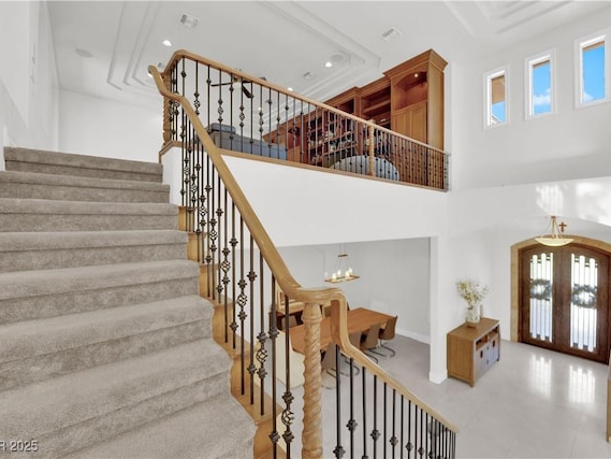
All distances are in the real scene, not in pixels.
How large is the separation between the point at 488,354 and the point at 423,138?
4.37m

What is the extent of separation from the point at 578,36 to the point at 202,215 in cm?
640

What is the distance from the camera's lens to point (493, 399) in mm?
4712

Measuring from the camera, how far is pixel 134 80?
680 centimetres

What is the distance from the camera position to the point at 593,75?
14.9 ft

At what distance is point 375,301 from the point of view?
8.13 m

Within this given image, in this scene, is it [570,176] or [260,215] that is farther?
[570,176]

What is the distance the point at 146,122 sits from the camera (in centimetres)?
815

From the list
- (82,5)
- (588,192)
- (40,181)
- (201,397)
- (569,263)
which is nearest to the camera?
(201,397)

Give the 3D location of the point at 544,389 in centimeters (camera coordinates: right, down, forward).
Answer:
(406, 270, 488)

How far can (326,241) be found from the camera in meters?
3.49

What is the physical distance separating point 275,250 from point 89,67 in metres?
7.23

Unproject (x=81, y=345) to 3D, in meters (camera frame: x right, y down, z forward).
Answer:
(-1.08, 0.56, 1.51)

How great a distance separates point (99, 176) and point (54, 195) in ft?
1.67

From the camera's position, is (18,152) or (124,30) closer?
(18,152)

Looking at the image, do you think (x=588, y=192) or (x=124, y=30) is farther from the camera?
(x=124, y=30)

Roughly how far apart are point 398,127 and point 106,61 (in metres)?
6.00

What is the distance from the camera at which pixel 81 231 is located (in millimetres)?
2255

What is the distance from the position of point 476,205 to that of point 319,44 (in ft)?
13.8

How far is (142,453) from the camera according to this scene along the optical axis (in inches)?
48.9

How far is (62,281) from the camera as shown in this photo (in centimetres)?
172

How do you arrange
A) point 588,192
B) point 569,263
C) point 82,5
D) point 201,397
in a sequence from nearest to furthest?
point 201,397 → point 588,192 → point 82,5 → point 569,263

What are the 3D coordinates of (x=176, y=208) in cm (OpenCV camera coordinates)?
(-108, -18, 261)
